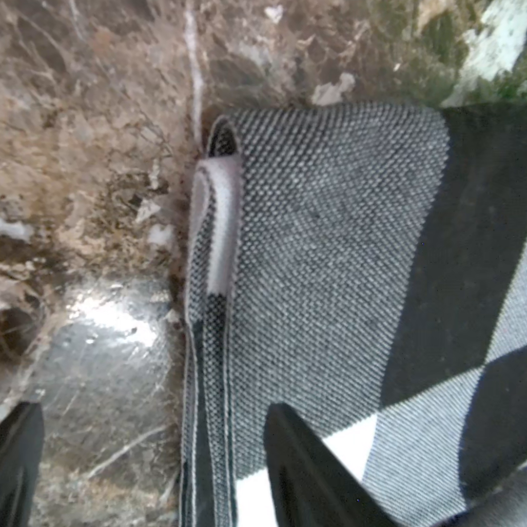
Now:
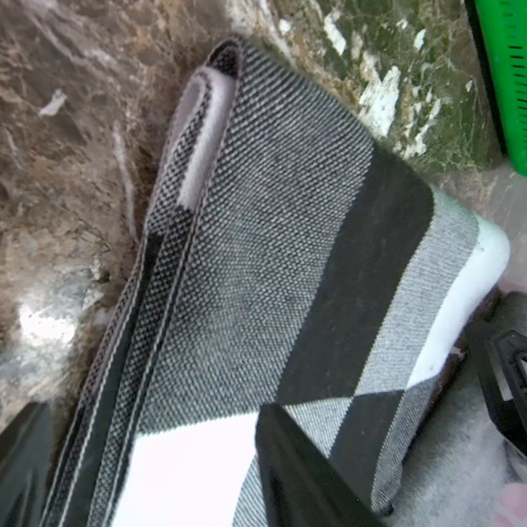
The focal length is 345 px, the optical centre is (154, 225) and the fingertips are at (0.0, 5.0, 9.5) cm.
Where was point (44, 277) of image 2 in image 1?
[98, 175]
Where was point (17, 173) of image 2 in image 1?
[77, 43]
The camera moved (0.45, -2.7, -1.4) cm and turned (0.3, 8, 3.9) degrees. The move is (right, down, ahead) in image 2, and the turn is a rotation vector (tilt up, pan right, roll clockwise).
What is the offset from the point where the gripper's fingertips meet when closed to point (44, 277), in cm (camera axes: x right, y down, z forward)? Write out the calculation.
Same point in image 1: (98, 175)
Lens distortion: small
Corrected for the turn = (98, 175) rotated by (-0.3, -8, -3.9) degrees = (44, 181)
Parallax in y = 181 − 277 = -96 px
Pixels from centre = 181 − 225 = -44 px
Depth = (focal length × move down − pixels from centre × move ahead) ÷ parallax = (345 × (-2.7) − (-44) × (-1.4)) ÷ (-96) = (-931.5 − 61.6) ÷ (-96) = -993.1 ÷ (-96) = 10.3 cm
Right of the camera = (x − centre x) × depth ÷ focal length = (44 − 154) × 10.3 ÷ 345 = -3.3 cm
Down from the camera = (y − centre y) × depth ÷ focal length = (277 − 225) × 10.3 ÷ 345 = 1.6 cm
Offset = (right, down, depth) − fingertips = (-3.3, 1.6, 10.3) − (0.0, 5.0, 9.5) = (-3.3, -3.4, 0.8) cm
Between the fingers? no
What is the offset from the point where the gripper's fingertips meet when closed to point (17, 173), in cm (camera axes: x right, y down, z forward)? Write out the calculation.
Same point in image 1: (77, 43)
Lens distortion: small
Corrected for the turn = (77, 43) rotated by (-0.3, -8, -3.9) degrees = (12, 45)
Parallax in y = 45 − 173 = -128 px
Pixels from centre = 45 − 225 = -180 px
Depth = (focal length × move down − pixels from centre × move ahead) ÷ parallax = (345 × (-2.7) − (-180) × (-1.4)) ÷ (-128) = (-931.5 − 252) ÷ (-128) = -1183.5 ÷ (-128) = 9.2 cm
Right of the camera = (x − centre x) × depth ÷ focal length = (17 − 154) × 9.2 ÷ 345 = -3.7 cm
Down from the camera = (y − centre y) × depth ÷ focal length = (173 − 225) × 9.2 ÷ 345 = -1.4 cm
Offset = (right, down, depth) − fingertips = (-3.7, -1.4, 9.2) − (0.0, 5.0, 9.5) = (-3.7, -6.4, -0.3) cm
Between the fingers? no
